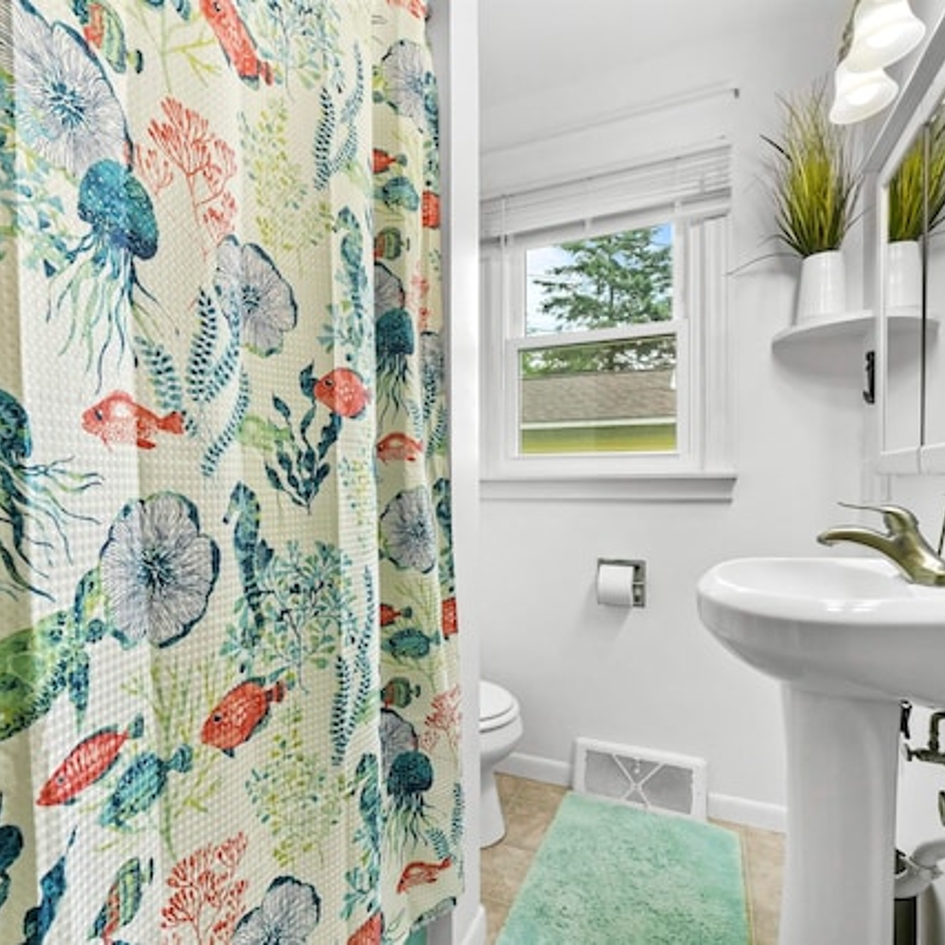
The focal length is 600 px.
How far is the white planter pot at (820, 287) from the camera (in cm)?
152.8
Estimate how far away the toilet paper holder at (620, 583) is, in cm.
182.9
